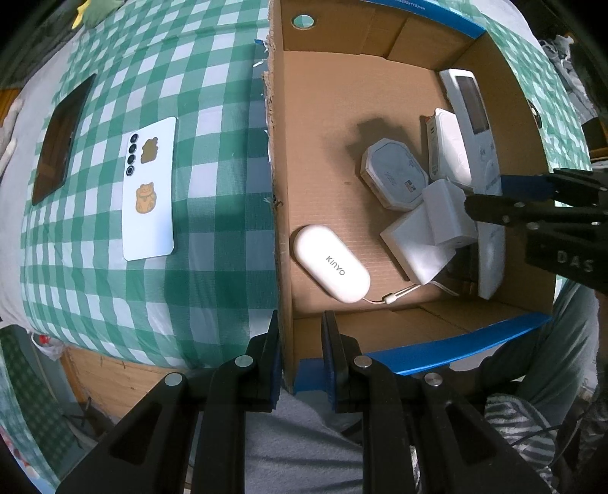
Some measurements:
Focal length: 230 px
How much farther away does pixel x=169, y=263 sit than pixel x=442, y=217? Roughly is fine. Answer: Approximately 0.05 metres.
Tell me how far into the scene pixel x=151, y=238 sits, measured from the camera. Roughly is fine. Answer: Approximately 0.21 metres.
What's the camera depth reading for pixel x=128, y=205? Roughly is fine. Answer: Approximately 0.21 metres.
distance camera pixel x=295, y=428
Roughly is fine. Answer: Approximately 0.20 metres.
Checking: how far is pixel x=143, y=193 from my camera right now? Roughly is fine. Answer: Approximately 0.20 metres.
